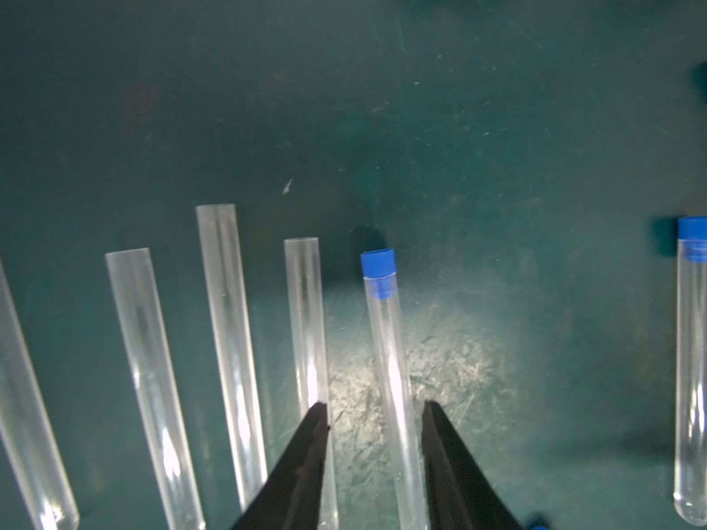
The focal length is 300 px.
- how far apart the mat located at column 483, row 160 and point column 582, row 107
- 51 mm
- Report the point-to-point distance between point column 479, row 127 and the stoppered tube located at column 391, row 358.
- 111 mm
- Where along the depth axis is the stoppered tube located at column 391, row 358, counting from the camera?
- 147 mm
